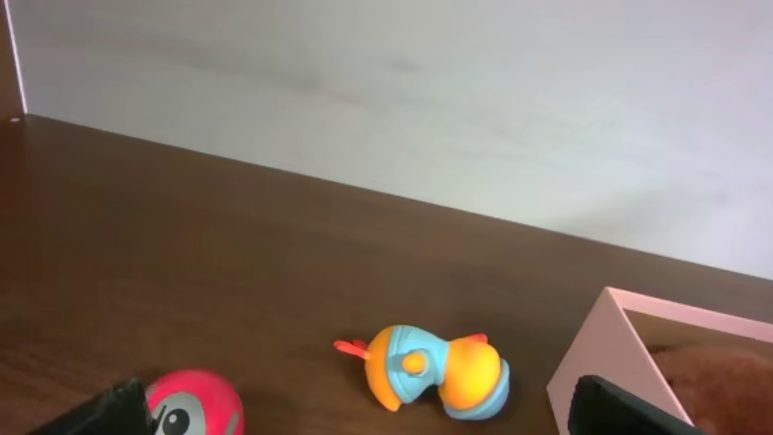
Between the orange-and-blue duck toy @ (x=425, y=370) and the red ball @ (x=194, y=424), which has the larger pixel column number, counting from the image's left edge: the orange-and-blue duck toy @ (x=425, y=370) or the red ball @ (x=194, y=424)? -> the orange-and-blue duck toy
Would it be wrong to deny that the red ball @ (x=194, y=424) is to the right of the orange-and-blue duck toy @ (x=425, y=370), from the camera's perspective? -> no
